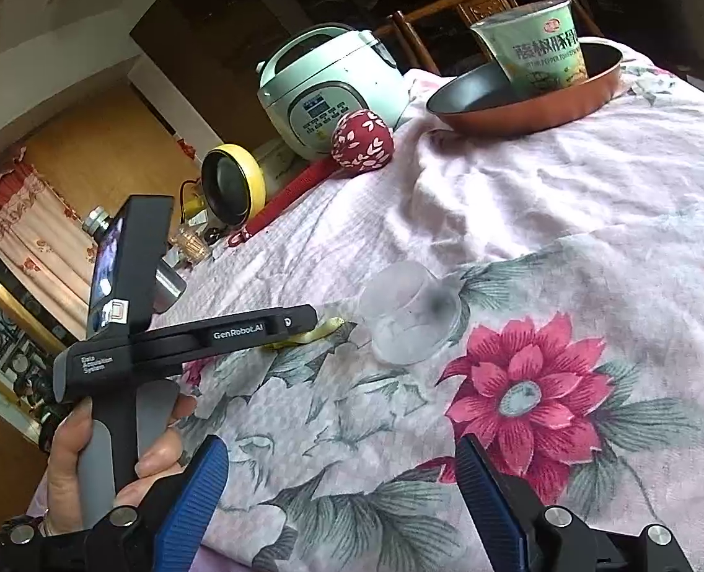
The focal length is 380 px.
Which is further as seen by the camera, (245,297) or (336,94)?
(336,94)

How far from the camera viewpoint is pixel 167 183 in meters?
2.30

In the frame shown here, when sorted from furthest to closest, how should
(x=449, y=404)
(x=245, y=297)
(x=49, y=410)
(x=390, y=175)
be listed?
(x=49, y=410), (x=390, y=175), (x=245, y=297), (x=449, y=404)

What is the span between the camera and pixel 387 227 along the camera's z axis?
1.060 feet

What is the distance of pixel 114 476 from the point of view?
0.494 feet

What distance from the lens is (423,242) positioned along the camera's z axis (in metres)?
0.27

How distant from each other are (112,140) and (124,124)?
0.581ft

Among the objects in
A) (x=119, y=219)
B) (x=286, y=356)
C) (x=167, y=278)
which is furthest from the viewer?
(x=167, y=278)

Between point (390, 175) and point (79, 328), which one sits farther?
point (79, 328)

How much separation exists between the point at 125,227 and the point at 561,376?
226mm

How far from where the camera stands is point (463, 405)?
15.6 cm

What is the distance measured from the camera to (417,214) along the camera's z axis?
0.31m

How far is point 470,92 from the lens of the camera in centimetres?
45.7

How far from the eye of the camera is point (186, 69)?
207.0 cm

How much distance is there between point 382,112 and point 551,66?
0.871 feet

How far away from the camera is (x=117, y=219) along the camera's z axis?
7.61 inches

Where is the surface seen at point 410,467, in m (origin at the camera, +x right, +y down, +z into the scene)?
(0.025, 0.076, 0.147)

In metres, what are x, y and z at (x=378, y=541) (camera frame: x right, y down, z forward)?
(0.011, 0.100, 0.126)

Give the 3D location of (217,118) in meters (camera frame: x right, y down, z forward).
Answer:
(-0.887, -1.168, 2.304)

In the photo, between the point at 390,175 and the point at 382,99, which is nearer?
the point at 390,175

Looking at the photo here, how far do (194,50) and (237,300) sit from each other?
239.8 centimetres

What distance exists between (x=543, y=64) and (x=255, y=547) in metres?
0.42

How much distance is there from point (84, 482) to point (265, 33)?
3290 mm
